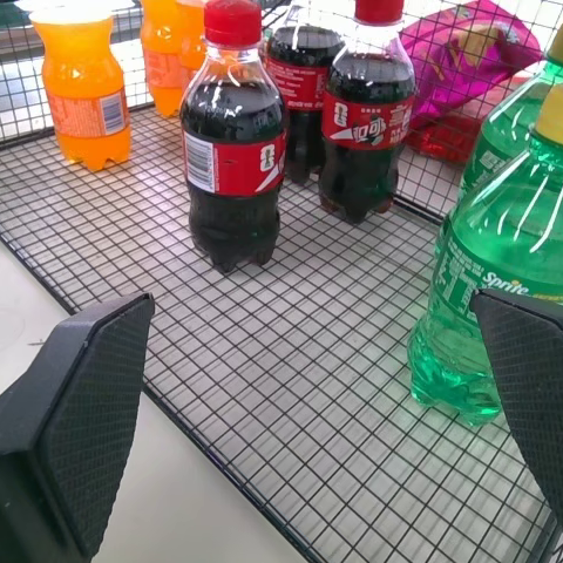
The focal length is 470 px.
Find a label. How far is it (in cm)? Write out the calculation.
Location: (354, 126)
Opposite edges: (322, 119), (408, 124)
Size in pixels = sqrt((408 - 322)^2 + (124 - 119)^2) = 86 px
Actual size: about 5.9 cm
Distance = focal length * actual size / size in pixels = 470 * 5.9 / 86 = 32.2 cm
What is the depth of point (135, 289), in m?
0.306
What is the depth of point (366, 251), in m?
0.349
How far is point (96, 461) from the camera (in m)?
0.072
